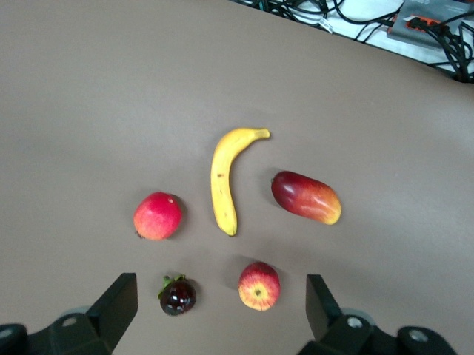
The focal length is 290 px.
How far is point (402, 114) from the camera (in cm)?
48.3
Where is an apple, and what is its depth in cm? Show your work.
Location: (258, 285)
Opposite edges: (249, 307), (270, 265)
Apparent span = sqrt((270 - 249)^2 + (307 - 265)^2) = 47 px
True span ≈ 7.3 cm
Distance from the camera = focal length * true span / apparent span = 290 * 7.3 / 47 = 45.0 cm
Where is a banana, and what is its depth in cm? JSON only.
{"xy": [224, 177], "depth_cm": 47.6}
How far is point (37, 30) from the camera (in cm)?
52.9
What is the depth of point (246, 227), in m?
0.511
